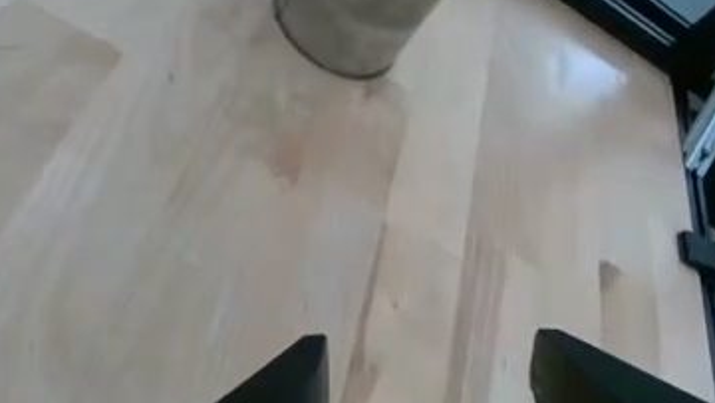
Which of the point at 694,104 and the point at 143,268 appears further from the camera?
the point at 694,104

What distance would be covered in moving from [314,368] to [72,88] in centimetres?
22.5

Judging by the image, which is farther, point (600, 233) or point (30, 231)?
point (600, 233)

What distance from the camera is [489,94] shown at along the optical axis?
1.366ft

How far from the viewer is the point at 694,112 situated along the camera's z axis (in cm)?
54.7

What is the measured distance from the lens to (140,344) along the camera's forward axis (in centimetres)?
22.8

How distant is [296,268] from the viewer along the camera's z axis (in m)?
0.277

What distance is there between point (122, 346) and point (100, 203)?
0.192 ft

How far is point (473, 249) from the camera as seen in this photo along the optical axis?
1.101 ft

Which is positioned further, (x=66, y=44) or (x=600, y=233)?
(x=600, y=233)

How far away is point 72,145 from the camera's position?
0.843 ft

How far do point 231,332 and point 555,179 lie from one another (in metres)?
0.241

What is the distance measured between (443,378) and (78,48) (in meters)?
0.215

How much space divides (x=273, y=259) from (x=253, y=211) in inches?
0.92

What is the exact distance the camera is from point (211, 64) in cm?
31.5

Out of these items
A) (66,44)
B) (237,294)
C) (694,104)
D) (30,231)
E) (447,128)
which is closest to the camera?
(30,231)

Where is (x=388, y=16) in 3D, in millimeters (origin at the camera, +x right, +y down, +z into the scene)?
(15, -92, 328)

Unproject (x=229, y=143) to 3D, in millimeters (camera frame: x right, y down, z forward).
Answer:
(-58, -26, 295)

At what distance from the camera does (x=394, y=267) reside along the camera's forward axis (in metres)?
0.303

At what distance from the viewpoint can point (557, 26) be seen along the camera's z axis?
1.671 ft

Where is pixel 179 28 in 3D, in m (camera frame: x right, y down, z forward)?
(-0.086, -0.083, 0.317)

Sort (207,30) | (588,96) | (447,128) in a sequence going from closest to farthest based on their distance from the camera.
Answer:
1. (207,30)
2. (447,128)
3. (588,96)

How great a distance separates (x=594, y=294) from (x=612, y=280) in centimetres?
2.2
